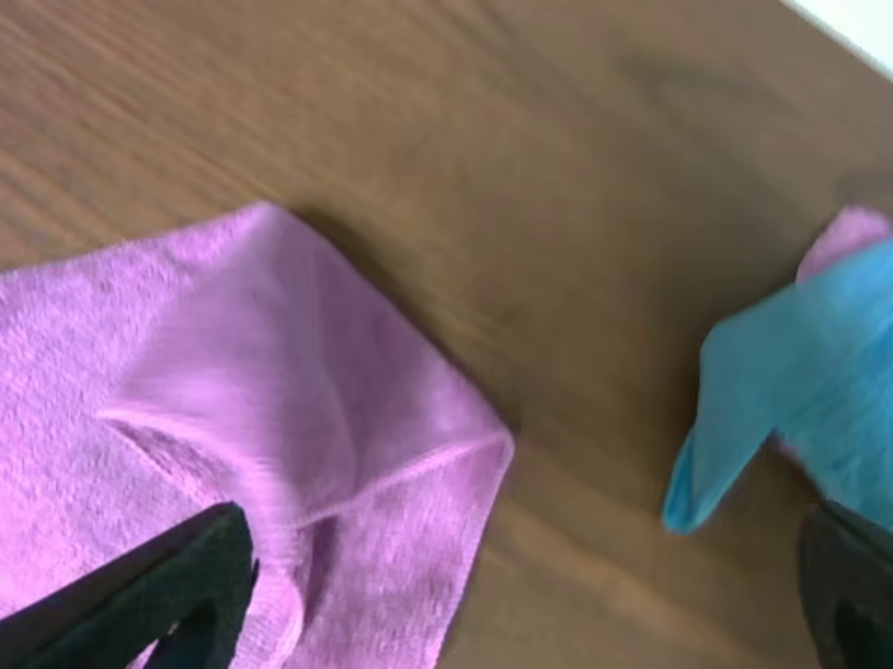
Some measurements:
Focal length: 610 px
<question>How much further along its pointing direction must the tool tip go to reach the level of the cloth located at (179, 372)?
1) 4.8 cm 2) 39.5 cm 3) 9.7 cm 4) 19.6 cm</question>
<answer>3) 9.7 cm</answer>
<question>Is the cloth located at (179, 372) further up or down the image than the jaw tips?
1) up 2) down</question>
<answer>1) up</answer>
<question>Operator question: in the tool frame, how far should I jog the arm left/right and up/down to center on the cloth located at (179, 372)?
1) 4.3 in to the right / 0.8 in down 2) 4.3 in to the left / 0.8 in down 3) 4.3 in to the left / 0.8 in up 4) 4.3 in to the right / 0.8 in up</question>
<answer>2) 4.3 in to the left / 0.8 in down</answer>
